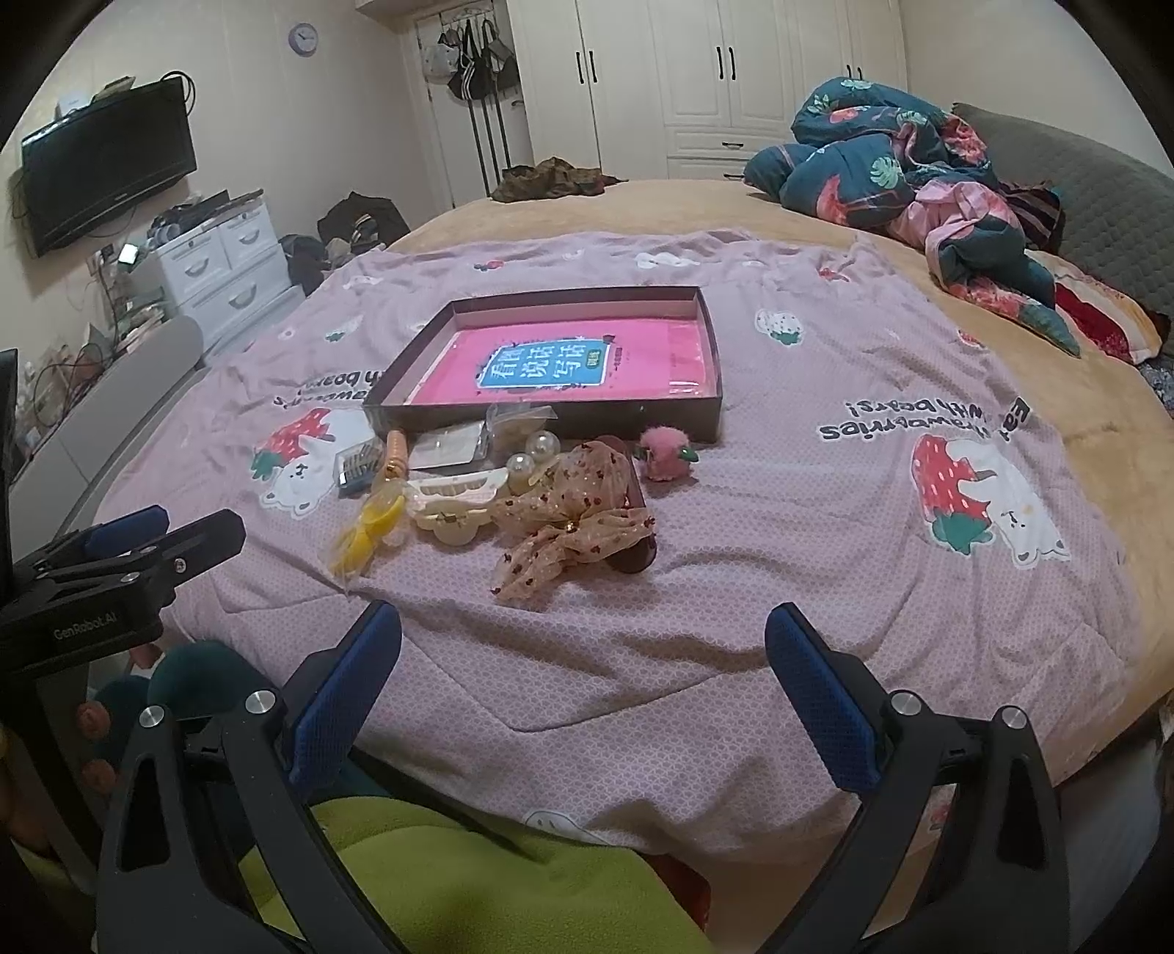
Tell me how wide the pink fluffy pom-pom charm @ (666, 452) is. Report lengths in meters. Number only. 0.034
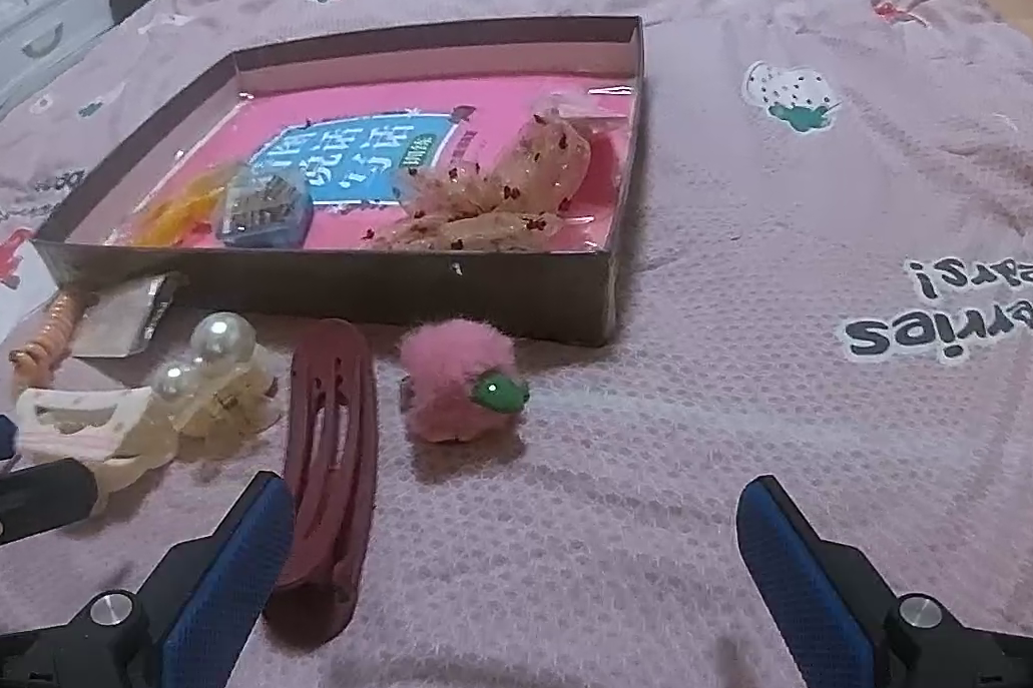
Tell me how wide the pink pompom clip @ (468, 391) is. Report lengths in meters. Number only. 0.033
